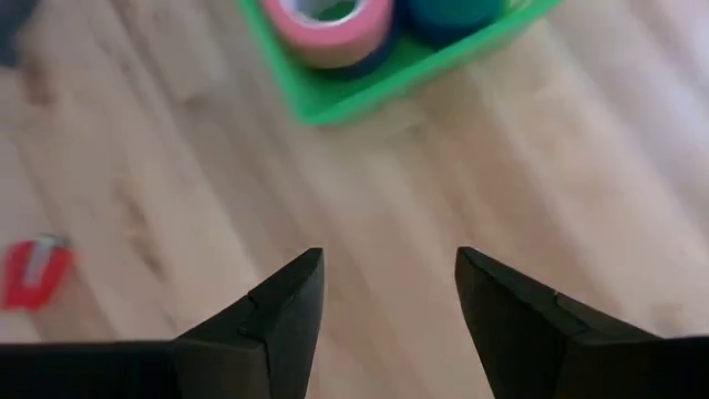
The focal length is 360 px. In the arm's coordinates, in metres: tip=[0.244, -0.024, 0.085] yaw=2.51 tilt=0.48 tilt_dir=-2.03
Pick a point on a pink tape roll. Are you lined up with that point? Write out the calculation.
Pink tape roll: pixel (330, 43)
Where the gripper would land: (393, 253)
Gap right in the image ≈ -0.028 m
Gap up in the image ≈ 0.096 m
Image right, in the arm's axes = (cos(yaw), sin(yaw)) = (cos(2.51), sin(2.51)) = (-0.807, 0.590)
Image up, in the arm's axes = (-sin(yaw), cos(yaw)) = (-0.590, -0.807)
Move = gap right * image right + gap up * image up = -0.028 * (-0.807, 0.590) + 0.096 * (-0.590, -0.807) = (-0.034, -0.094) m
Target = tip + move = (0.244, -0.024) + (-0.034, -0.094) = (0.210, -0.118) m
Distance to move = sqrt((-0.034)^2 + (-0.094)^2) = 0.100 m
Lined up (within 0.02 m)? 0.100 >= 0.02, so no
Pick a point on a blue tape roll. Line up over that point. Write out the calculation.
Blue tape roll: pixel (444, 21)
Where the gripper would land: (393, 253)
Gap right in the image ≈ 0.027 m
Gap up in the image ≈ 0.116 m
Image right, in the arm's axes = (cos(yaw), sin(yaw)) = (cos(2.51), sin(2.51)) = (-0.807, 0.590)
Image up, in the arm's axes = (-sin(yaw), cos(yaw)) = (-0.590, -0.807)
Move = gap right * image right + gap up * image up = 0.027 * (-0.807, 0.590) + 0.116 * (-0.590, -0.807) = (-0.090, -0.078) m
Target = tip + move = (0.244, -0.024) + (-0.090, -0.078) = (0.154, -0.102) m
Distance to move = sqrt((-0.090)^2 + (-0.078)^2) = 0.119 m
Lined up already (within 0.02 m)? 0.119 >= 0.02, so no
